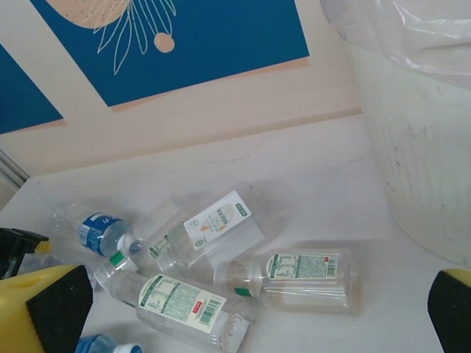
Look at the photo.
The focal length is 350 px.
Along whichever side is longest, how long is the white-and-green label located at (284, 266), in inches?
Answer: Around 3.0in long.
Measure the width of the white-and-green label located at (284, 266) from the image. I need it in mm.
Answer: It measures about 25mm.
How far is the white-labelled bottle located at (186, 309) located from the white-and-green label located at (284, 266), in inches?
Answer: Best guess: 4.5in.
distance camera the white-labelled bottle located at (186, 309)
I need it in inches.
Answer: 14.4in.
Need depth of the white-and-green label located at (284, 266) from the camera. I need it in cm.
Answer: The camera is 37.1cm from the white-and-green label located at (284, 266).
